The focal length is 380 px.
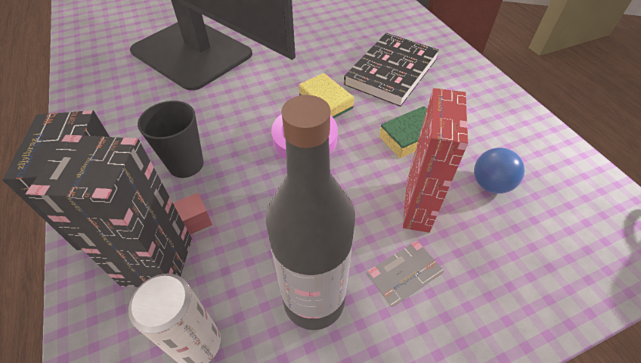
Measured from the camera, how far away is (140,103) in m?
0.696

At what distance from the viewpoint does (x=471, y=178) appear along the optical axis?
1.916 ft

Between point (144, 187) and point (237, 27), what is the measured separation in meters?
0.357

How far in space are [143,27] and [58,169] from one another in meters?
0.639

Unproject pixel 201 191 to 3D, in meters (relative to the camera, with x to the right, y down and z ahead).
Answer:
(-0.179, 0.015, 0.569)

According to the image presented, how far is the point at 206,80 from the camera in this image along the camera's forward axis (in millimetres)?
722

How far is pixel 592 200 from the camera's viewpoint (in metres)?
0.558

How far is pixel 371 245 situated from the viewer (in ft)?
1.681

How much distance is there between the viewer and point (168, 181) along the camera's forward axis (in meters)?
0.582

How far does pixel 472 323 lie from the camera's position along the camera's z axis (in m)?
0.448

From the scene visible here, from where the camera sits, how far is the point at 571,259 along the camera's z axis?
19.64 inches

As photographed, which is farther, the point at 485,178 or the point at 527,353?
the point at 485,178

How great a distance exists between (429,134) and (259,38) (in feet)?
1.123

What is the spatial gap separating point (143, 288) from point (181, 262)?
0.499ft

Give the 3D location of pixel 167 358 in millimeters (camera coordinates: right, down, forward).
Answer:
(-171, 198, 425)

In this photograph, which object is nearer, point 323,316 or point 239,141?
point 323,316

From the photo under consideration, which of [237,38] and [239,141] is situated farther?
[237,38]
